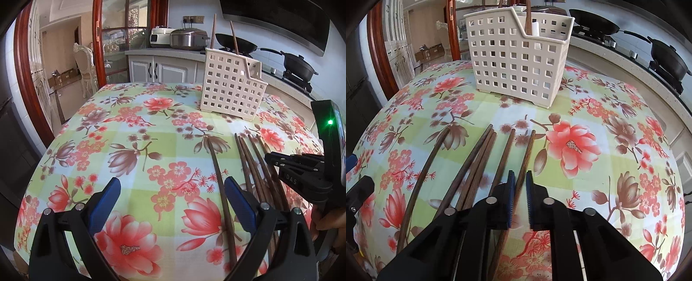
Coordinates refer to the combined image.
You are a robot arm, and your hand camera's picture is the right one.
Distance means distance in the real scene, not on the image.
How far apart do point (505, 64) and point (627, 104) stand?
0.30 m

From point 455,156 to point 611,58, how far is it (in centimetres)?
52.5

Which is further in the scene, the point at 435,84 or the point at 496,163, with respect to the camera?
the point at 435,84

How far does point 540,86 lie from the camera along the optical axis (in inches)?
6.92

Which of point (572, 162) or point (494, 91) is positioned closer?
point (572, 162)

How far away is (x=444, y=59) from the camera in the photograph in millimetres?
2809

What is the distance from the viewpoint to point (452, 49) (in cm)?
93.9

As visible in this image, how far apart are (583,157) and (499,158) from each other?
10.0 centimetres

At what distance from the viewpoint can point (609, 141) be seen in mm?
166

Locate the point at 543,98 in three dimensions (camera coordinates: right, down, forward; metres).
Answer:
(0.035, -0.066, 0.188)

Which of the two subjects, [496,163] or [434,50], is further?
[434,50]

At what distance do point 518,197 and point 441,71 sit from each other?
17.05 inches

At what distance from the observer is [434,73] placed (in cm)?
31.9

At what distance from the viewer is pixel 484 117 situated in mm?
186

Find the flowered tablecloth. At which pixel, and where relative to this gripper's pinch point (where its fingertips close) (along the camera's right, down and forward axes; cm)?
[605, 172], offset (10.3, 0.0, 0.6)

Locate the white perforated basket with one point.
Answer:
(515,64)

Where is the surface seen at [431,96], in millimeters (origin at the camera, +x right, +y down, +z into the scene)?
(-195, -102, 233)

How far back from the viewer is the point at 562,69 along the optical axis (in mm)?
184

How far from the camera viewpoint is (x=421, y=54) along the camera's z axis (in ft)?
10.34
